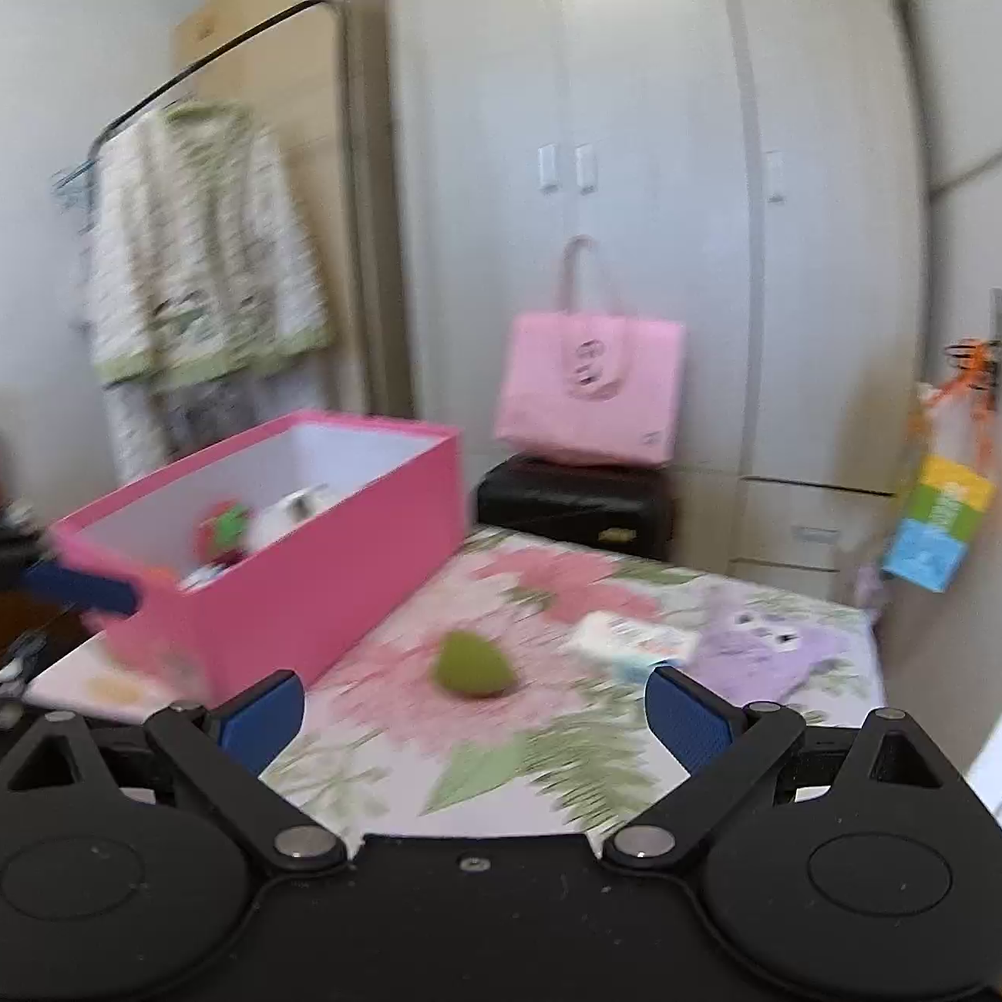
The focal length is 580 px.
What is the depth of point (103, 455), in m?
1.463
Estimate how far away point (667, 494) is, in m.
0.993
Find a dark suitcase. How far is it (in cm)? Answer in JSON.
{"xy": [616, 509], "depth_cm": 94.2}
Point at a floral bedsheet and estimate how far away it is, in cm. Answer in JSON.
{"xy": [388, 753], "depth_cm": 31.0}
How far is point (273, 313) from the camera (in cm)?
118.1
